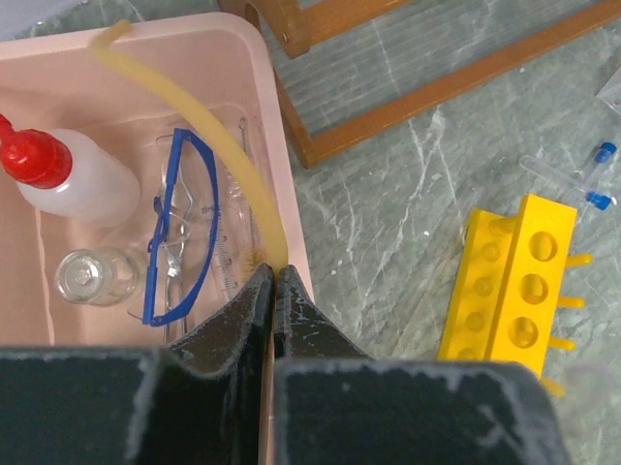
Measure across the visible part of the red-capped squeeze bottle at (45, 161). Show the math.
Real size ≈ 5.1 cm
Edges: (28, 200), (59, 129)
Size in pixels = √((59 - 28)² + (200 - 129)²) = 77 px
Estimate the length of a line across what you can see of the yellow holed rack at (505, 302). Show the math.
Real size ≈ 9.8 cm
Edges: (458, 275), (583, 303)
Size in pixels = √((583 - 458)² + (303 - 275)²) = 128 px
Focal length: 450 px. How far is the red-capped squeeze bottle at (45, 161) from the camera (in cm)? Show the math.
Distance = focal length · real size / size in pixels = 450 · 5.1 / 77 = 29.8 cm
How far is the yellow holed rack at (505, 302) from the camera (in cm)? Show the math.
Distance = focal length · real size / size in pixels = 450 · 9.8 / 128 = 34.5 cm
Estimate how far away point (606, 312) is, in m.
0.409
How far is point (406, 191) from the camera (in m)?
0.415
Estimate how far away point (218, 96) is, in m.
0.356
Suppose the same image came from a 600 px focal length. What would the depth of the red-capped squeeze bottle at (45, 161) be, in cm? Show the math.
Distance = focal length · real size / size in pixels = 600 · 5.1 / 77 = 39.7 cm
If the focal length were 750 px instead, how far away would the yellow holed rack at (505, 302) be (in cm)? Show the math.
Distance = focal length · real size / size in pixels = 750 · 9.8 / 128 = 57.4 cm
